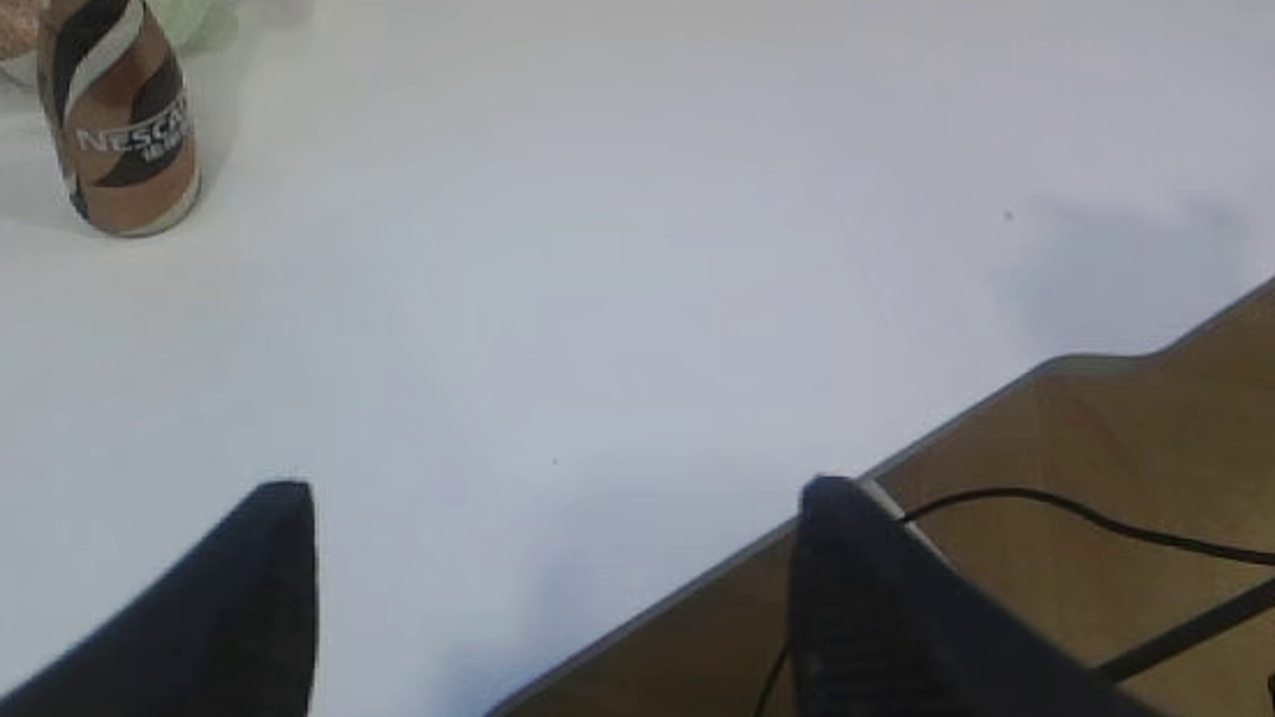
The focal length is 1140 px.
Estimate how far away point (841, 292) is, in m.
0.538
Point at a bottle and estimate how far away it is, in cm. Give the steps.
Pixel: (109, 79)
Edge pixels: (37, 65), (158, 28)
Size in pixels = √((158 - 37)² + (65 - 28)²) = 127 px
Physical size ≈ 4.8 cm
Distance from the camera = focal length × physical size / size in pixels = 1140 × 4.8 / 127 = 43.1 cm
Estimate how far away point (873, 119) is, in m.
0.621
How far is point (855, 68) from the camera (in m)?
0.647
